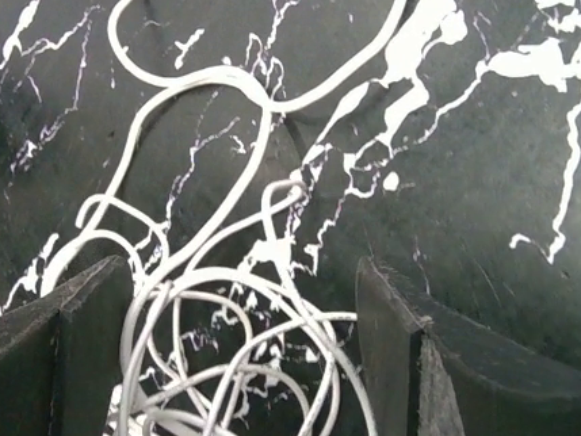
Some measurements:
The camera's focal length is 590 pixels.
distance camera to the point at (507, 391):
0.064m
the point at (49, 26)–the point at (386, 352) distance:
0.207m
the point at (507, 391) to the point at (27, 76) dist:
0.242m
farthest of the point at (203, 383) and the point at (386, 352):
the point at (203, 383)
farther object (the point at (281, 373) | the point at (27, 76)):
the point at (27, 76)
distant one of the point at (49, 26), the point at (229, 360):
the point at (49, 26)
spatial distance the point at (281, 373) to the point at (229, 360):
0.018m
